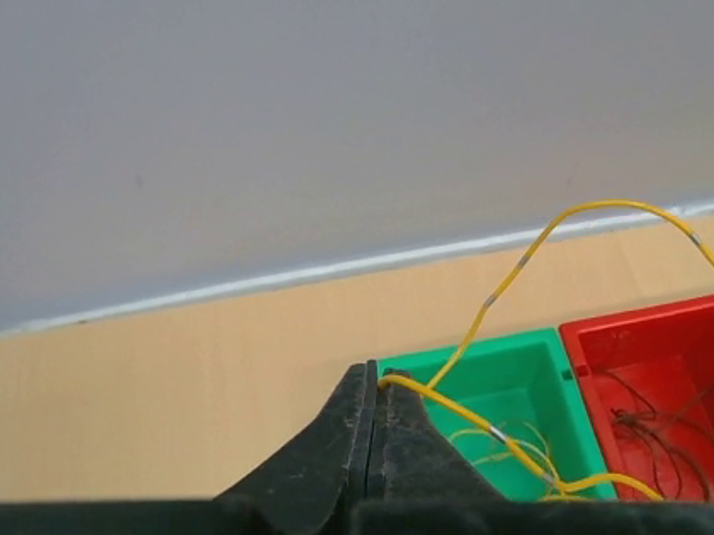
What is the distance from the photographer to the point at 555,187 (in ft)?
1.675

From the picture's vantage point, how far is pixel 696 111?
458 millimetres

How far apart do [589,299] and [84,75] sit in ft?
1.248

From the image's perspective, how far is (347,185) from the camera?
47.3 cm

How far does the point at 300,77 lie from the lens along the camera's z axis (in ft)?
1.259

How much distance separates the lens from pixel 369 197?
0.488 meters

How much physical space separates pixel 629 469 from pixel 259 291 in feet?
1.012

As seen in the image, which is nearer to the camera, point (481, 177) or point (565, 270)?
point (481, 177)

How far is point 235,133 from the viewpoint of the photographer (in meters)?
0.414

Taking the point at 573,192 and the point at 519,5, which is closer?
the point at 519,5

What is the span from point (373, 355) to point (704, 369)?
9.39 inches

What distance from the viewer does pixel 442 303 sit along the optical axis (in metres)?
0.522

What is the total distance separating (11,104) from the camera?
0.370 metres

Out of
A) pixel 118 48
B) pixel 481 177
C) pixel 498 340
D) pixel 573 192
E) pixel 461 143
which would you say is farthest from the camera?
pixel 573 192

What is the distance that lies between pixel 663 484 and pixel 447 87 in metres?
0.299

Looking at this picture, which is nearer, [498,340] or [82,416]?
[498,340]

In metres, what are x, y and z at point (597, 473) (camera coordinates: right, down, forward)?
(0.138, 0.118, 0.365)

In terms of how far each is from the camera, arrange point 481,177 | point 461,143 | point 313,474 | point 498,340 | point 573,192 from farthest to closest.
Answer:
point 573,192
point 481,177
point 461,143
point 498,340
point 313,474

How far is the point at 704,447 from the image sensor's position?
1.445 feet

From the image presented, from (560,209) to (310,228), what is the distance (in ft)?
0.666

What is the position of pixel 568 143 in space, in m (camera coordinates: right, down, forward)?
(0.151, -0.088, 0.469)

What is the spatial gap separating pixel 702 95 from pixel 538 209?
14.5 cm

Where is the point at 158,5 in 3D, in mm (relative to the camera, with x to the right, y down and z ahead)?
(-94, -125, 334)
